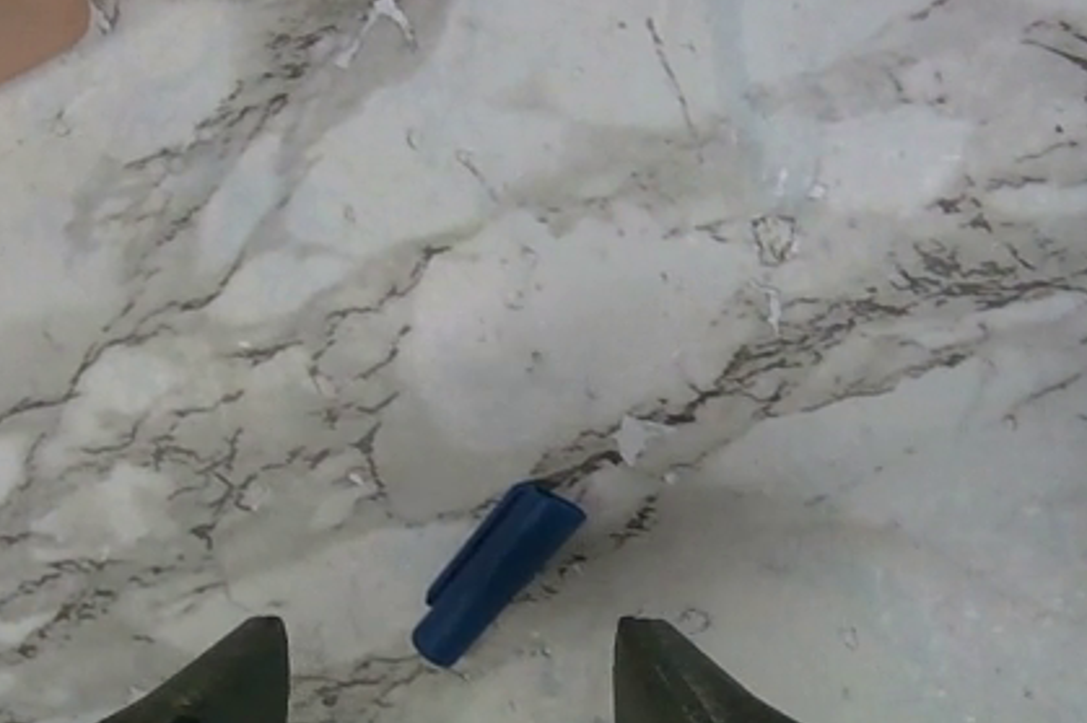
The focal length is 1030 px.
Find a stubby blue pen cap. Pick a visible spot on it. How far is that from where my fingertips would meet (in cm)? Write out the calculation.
Where the fingertips would meet: pixel (450, 638), depth ≈ 14.9 cm
Stubby blue pen cap: pixel (525, 532), depth ≈ 18.9 cm
Ahead = object depth − fingertip depth = 18.9 − 14.9 = 4.0 cm
Right of the fingertips ≈ 1.2 cm
Down from the fingertips ≈ -1.5 cm
Straight-line distance = √(ahead² + right² + down²) = √(4.0² + 1.2² + (-1.5)²) = 4.4 cm
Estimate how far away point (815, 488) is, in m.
0.187
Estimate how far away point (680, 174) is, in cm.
18.2
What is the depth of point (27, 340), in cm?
21.6
